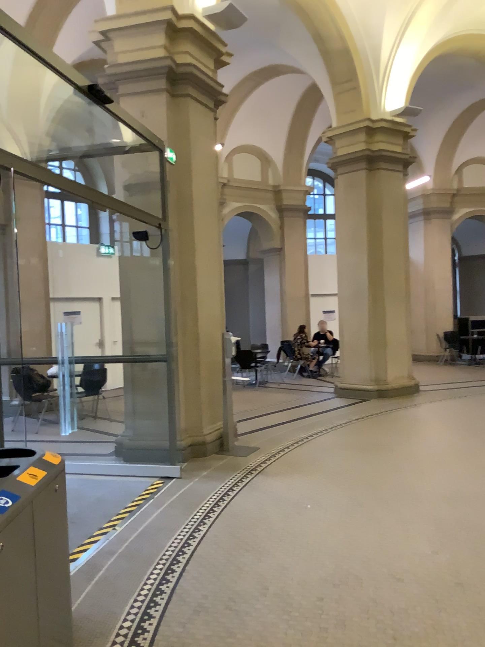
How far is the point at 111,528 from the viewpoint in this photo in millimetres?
3912

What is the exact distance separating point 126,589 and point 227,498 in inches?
59.7

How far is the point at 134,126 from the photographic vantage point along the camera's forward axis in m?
4.65

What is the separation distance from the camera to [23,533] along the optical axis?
1735mm

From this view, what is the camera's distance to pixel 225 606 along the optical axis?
284 cm

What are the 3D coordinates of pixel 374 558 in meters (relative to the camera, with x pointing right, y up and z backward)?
(0.81, -1.47, -3.32)

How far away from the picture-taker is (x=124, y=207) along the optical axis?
4504 millimetres

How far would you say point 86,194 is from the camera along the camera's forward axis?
3893 millimetres

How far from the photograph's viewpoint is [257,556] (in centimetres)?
339

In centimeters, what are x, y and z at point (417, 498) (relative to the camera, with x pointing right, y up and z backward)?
(140, -143, -434)

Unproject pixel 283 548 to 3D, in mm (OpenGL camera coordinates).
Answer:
(257, -1476, -3492)

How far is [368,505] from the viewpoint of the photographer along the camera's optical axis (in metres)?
4.20

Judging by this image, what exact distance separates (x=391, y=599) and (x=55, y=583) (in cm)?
182

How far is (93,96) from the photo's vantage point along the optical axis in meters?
3.95
